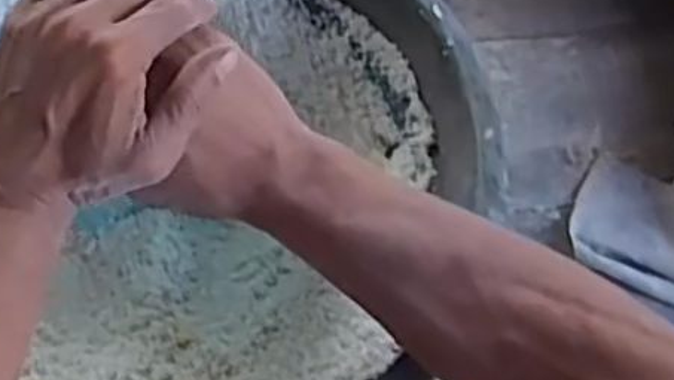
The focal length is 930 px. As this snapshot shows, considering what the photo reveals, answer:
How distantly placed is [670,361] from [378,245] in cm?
12.0

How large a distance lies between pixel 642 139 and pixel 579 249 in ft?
0.43

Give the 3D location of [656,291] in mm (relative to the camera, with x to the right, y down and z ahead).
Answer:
(217, 68, 681)

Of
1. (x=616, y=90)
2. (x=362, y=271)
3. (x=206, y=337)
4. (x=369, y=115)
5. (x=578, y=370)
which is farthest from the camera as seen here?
(x=616, y=90)

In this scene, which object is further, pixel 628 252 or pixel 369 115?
pixel 628 252

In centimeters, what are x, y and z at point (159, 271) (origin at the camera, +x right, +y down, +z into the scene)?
(-10.9, 5.0, 56.2)

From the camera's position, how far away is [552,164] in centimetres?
74.9

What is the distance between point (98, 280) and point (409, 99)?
0.22 meters

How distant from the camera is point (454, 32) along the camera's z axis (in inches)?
21.39

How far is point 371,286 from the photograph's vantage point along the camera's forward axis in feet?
1.36

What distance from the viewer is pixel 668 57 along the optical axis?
82.3 centimetres

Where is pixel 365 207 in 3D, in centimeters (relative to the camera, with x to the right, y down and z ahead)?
(1.2, 0.8, 42.5)

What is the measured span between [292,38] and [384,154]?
104mm

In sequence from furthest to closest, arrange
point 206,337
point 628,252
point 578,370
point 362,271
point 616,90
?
point 616,90 > point 628,252 > point 206,337 > point 362,271 > point 578,370

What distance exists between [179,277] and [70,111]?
20.0 cm

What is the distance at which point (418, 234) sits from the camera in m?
0.41

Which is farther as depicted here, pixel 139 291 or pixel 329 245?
pixel 139 291

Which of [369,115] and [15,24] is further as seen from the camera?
[369,115]

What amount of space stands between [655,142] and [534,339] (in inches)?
16.95

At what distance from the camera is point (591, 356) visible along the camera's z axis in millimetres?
376

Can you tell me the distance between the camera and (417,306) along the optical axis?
1.333 ft

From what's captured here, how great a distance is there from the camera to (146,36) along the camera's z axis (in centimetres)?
40.1

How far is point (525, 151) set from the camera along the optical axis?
752mm
